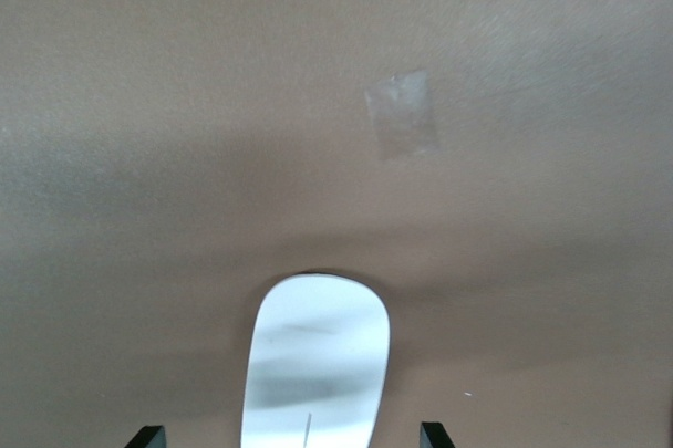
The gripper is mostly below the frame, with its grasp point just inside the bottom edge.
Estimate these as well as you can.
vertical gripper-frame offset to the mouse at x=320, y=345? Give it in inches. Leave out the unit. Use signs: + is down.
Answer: -1.1
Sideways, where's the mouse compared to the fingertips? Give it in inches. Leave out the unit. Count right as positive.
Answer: +0.4
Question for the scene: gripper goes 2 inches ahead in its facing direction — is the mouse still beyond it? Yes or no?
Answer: no
